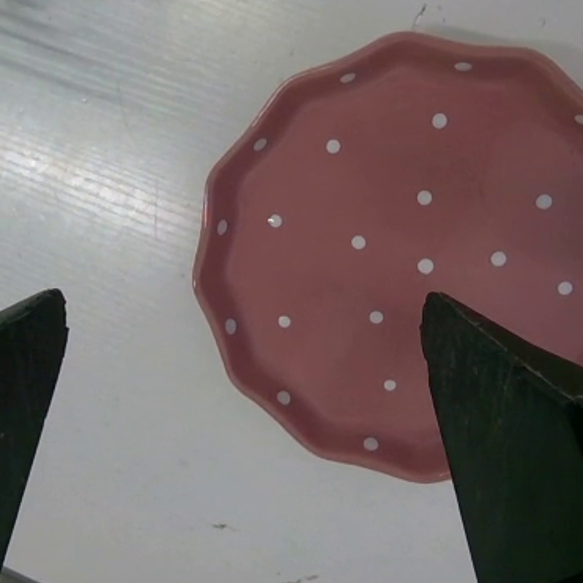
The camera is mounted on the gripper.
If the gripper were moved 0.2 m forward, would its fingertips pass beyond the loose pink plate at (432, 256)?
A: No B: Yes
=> B
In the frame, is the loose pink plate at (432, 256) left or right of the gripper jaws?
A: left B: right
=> B
